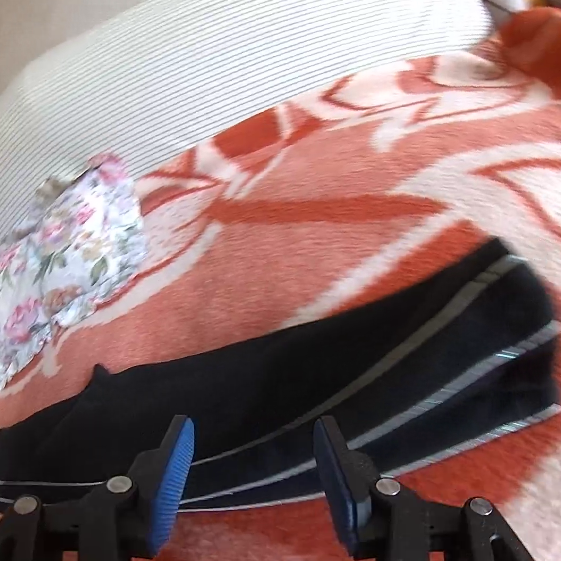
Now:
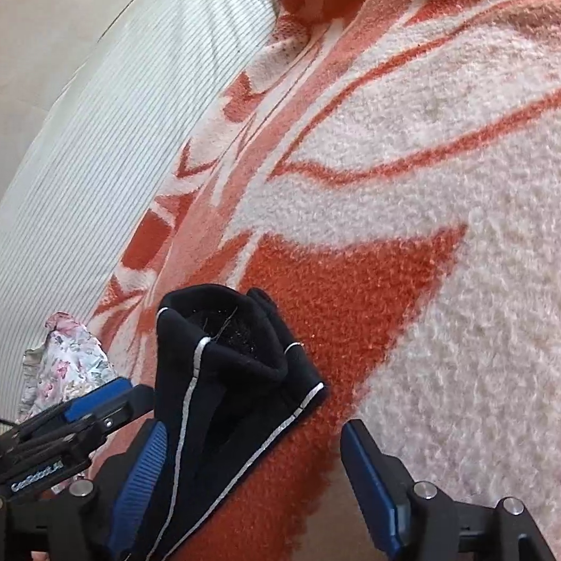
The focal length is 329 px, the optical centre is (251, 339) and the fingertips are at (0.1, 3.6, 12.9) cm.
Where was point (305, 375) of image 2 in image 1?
[552, 390]
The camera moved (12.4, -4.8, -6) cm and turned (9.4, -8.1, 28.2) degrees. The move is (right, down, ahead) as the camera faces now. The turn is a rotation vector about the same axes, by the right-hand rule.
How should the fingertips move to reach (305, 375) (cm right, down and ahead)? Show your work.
Match in image 1: (552, 390)
Lens distortion: too large to triangulate
Depth by eye ≈ 14.0 cm
Right of the camera = (x - centre x) · depth / focal length = (305 - 251) · 14.0 / 329 = 2.3 cm
Down from the camera = (y - centre y) · depth / focal length = (375 - 339) · 14.0 / 329 = 1.5 cm
From the fingertips = (right, down, depth) - fingertips = (2.3, 1.5, 14.0) - (0.1, 3.6, 12.9) = (2.2, -2.1, 1.1) cm
Between the fingers? no
